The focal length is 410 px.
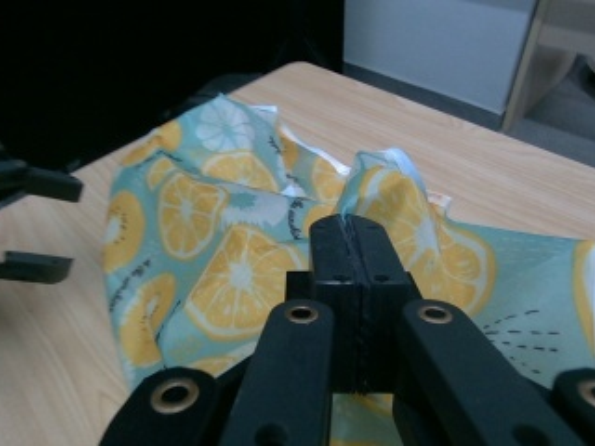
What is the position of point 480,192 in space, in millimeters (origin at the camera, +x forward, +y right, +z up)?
(394, 181, 30)

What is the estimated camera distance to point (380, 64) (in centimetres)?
152.9

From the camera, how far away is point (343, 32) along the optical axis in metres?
1.507

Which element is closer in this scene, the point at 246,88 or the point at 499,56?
the point at 246,88

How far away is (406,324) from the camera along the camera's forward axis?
68mm

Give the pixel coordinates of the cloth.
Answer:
(380,199)

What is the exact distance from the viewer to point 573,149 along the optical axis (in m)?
1.272

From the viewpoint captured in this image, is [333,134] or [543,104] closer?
[333,134]

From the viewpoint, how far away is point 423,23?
4.386 feet

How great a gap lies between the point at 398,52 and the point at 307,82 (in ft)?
3.374

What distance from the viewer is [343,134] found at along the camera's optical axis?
19.10 inches

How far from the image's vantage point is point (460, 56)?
1.324m

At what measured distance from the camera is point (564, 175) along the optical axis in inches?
15.74

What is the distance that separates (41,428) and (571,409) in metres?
0.329

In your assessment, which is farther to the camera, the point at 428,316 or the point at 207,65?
the point at 207,65

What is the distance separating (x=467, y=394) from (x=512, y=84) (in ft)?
4.822

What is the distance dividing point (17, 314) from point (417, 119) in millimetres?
459

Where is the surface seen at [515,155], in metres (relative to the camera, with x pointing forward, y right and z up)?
(0.428, 0.236, 0.073)
